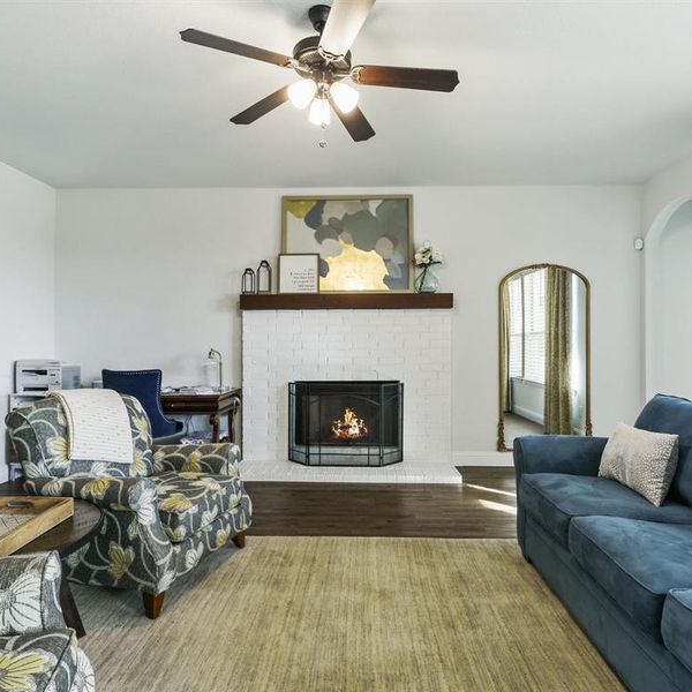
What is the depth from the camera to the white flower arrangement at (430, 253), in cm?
448.8
